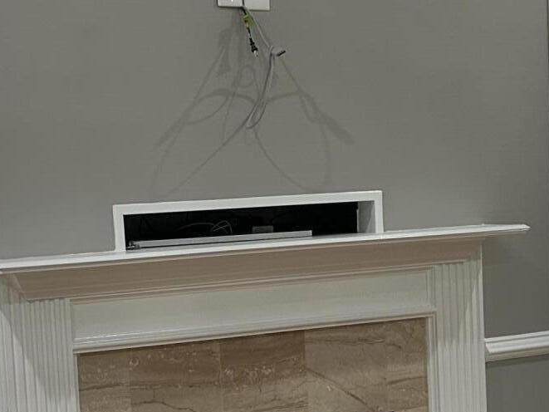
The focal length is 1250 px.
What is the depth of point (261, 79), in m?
3.71
